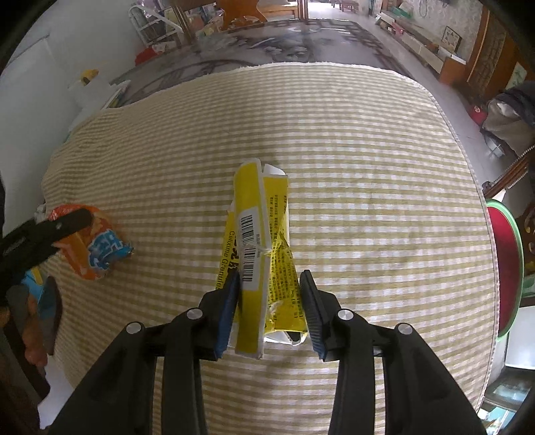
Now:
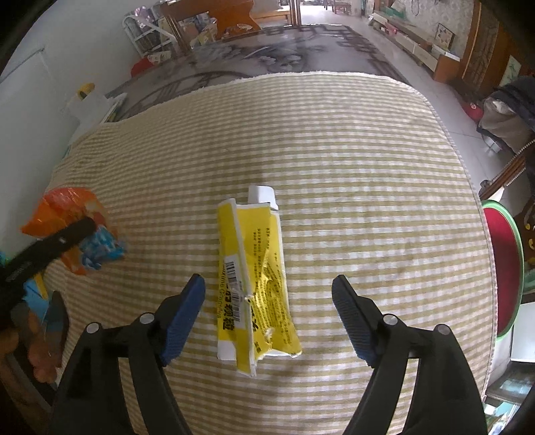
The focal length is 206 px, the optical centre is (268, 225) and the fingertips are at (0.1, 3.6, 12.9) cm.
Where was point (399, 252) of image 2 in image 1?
[402, 241]
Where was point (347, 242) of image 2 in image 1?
[350, 227]
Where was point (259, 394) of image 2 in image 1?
[254, 385]
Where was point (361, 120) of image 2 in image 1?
[366, 110]
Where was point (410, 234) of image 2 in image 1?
[414, 224]
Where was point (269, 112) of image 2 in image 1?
[272, 99]
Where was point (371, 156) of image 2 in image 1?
[376, 145]
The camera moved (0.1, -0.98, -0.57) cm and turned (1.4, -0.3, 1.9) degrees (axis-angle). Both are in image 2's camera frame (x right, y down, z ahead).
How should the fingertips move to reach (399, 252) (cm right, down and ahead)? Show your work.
Same point in image 1: (402, 241)
Lens distortion: too large to triangulate
Depth by eye ≈ 14.7 cm
Right of the camera ≈ 11.0 cm
Down from the camera ≈ 2.3 cm
Offset = (right, down, depth) - fingertips = (11.0, 2.3, 14.7) - (0.1, 3.6, 12.9) = (10.9, -1.3, 1.8) cm
Is that point where the fingertips would close? no
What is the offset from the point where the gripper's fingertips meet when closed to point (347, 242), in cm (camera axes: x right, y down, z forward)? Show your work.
Same point in image 1: (350, 227)
Lens distortion: small
Corrected for the turn = (350, 227) rotated by (-1.4, 0.3, -1.9) degrees = (351, 229)
Disparity in y = 229 - 242 = -13 px
Pixels from centre = 229 - 225 = 4 px
Depth = (focal length · move down - pixels from centre · move ahead) / disparity = (206 · (-0.98) - 4 · (-0.57)) / (-13) = (-201.88 - (-2.28)) / (-13) = -199.6 / (-13) = 15.4 cm
Right of the camera ≈ 6.3 cm
Down from the camera ≈ 1.3 cm
Offset = (right, down, depth) - fingertips = (6.3, 1.3, 15.4) - (0.1, 3.6, 12.9) = (6.2, -2.3, 2.5) cm
Is that point where the fingertips would close? no
